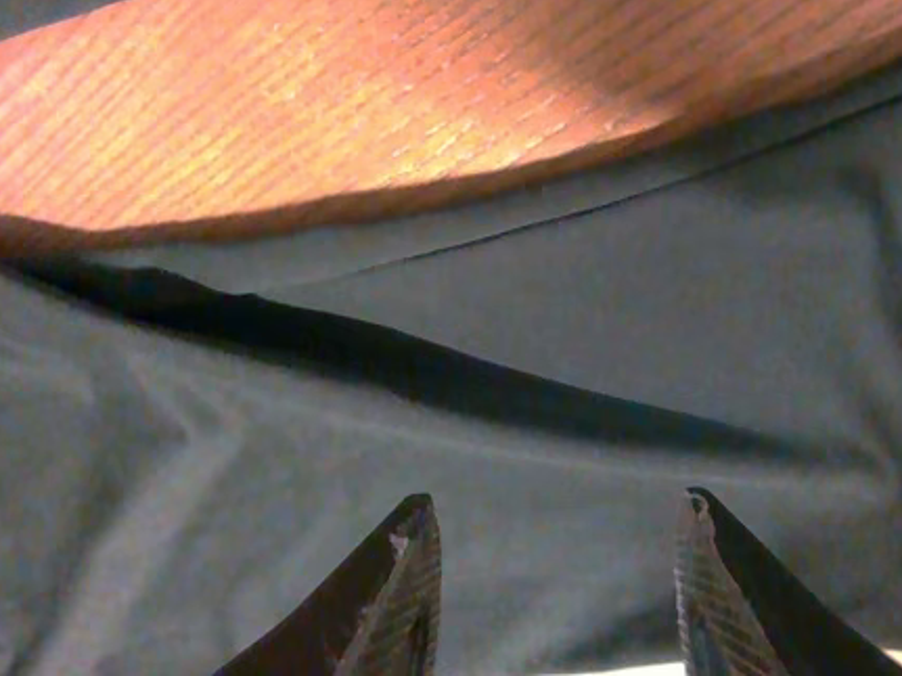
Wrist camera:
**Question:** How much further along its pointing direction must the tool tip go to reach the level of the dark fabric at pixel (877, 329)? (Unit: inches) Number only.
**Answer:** 3

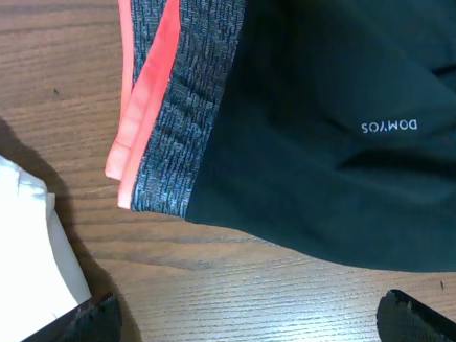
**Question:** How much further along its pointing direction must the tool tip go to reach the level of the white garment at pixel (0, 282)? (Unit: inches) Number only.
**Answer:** 4

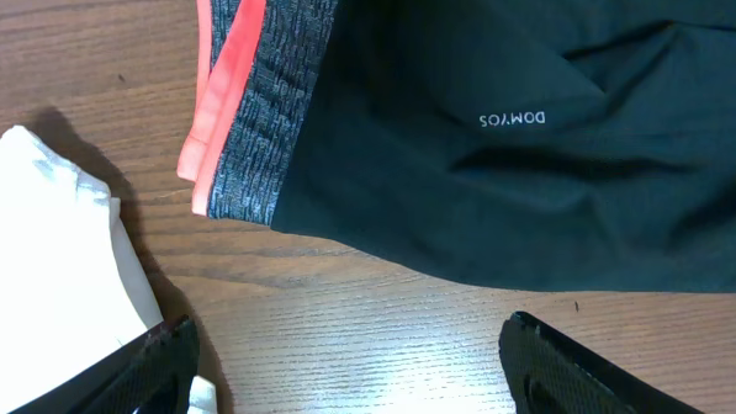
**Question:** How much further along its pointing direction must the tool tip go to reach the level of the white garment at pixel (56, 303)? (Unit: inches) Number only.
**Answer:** 4

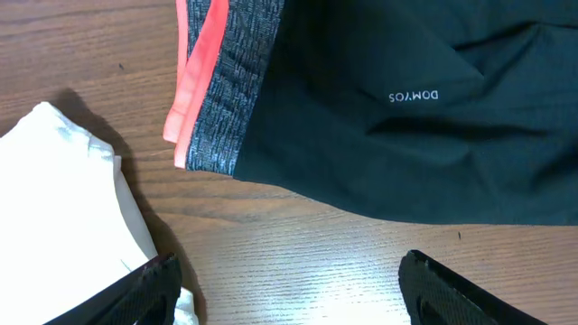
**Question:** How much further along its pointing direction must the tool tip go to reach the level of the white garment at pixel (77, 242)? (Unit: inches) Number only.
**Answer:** 4

